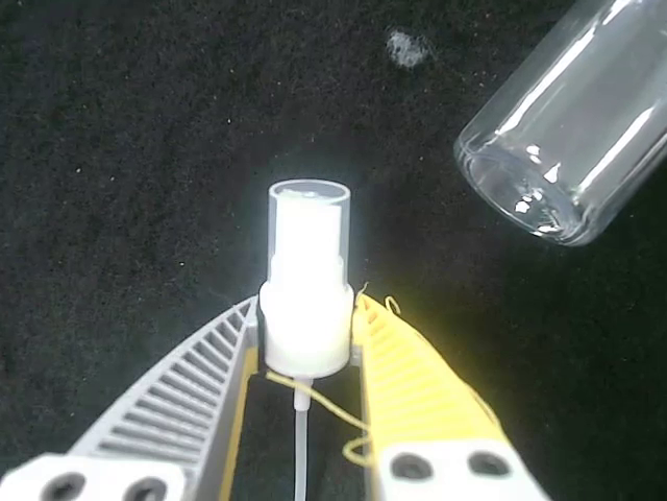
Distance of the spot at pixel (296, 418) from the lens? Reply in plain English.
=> Along the camera's viewing axis, the spot at pixel (296, 418) is 14.4cm out.
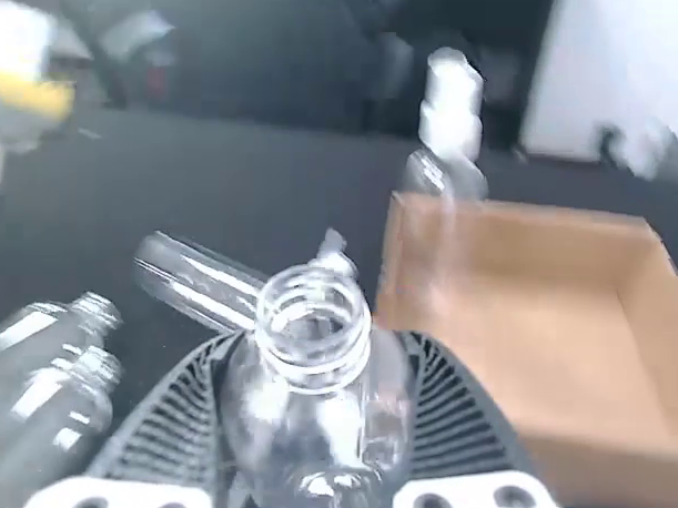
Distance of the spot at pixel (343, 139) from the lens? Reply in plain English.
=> Along the camera's viewing axis, the spot at pixel (343, 139) is 42.7cm out.
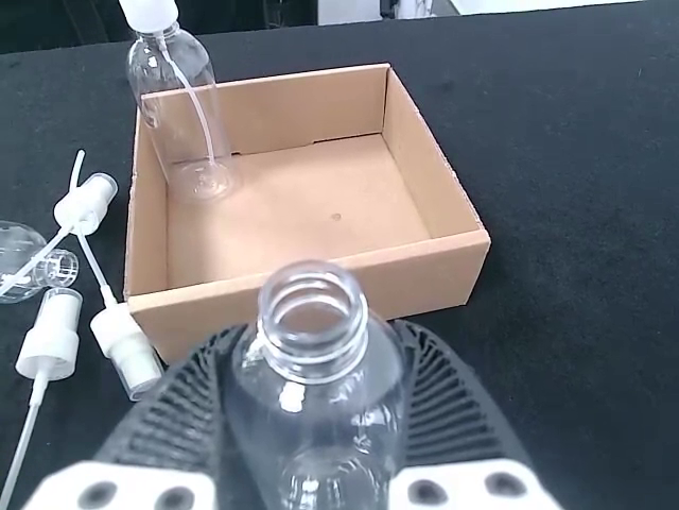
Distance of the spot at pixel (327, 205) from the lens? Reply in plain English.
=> Along the camera's viewing axis, the spot at pixel (327, 205) is 27.5cm out.
